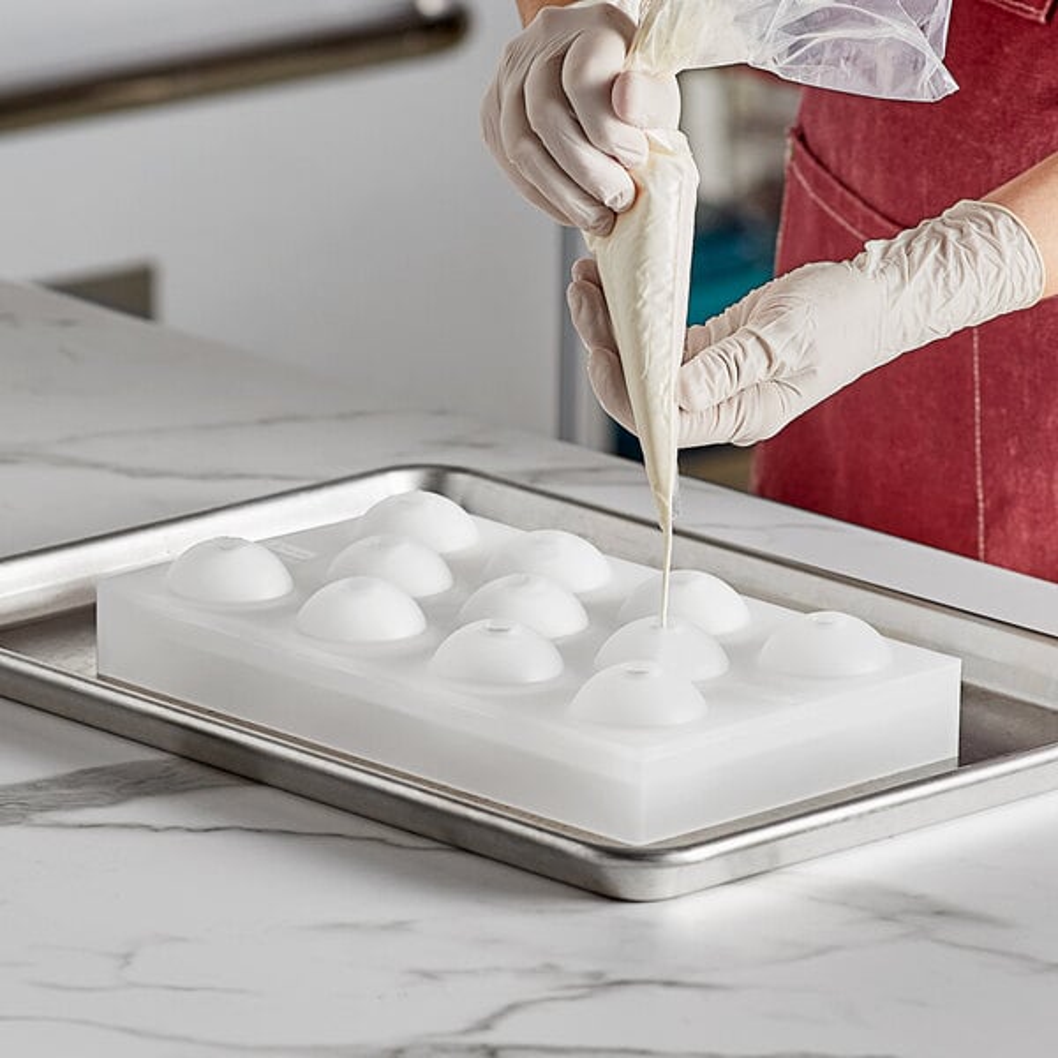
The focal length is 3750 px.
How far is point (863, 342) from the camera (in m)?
1.628
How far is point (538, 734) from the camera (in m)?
1.400
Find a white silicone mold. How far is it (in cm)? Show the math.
Location: (535, 670)
Opposite edges: (97, 607), (951, 734)
Span in pixels = √((951 − 97)² + (734 − 607)²) = 863 px
Actual span ≈ 33.6 cm
Distance from the camera = focal length × actual span / span in pixels = 3750 × 33.6 / 863 = 146.0 cm
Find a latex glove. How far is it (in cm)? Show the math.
Location: (826, 321)
Opposite edges: (596, 395), (1037, 254)
Span in pixels = √((1037 − 596)² + (395 − 254)²) = 463 px
Actual span ≈ 20.0 cm
Distance from the camera = focal length × actual span / span in pixels = 3750 × 20.0 / 463 = 162.0 cm
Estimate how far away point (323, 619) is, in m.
1.487
